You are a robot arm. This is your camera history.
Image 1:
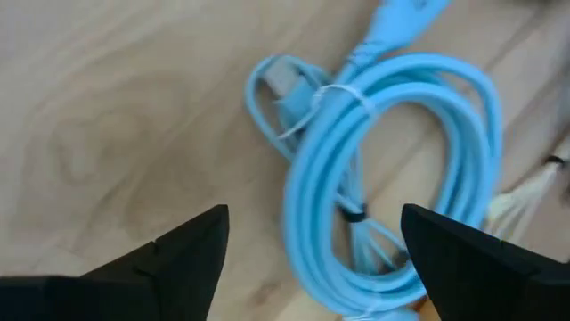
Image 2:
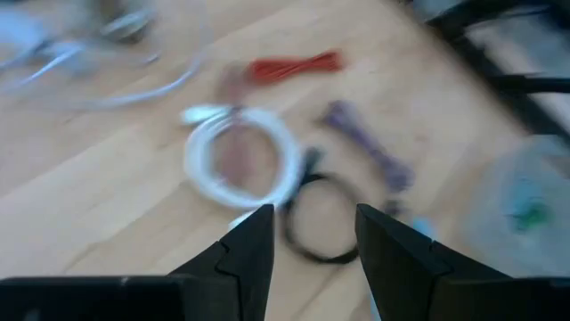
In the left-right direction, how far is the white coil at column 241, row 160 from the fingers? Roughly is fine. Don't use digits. left: seven centimetres
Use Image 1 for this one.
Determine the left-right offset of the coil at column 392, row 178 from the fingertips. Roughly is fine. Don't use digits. right: five centimetres
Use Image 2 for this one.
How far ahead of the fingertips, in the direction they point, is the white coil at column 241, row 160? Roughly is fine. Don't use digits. twenty-four centimetres
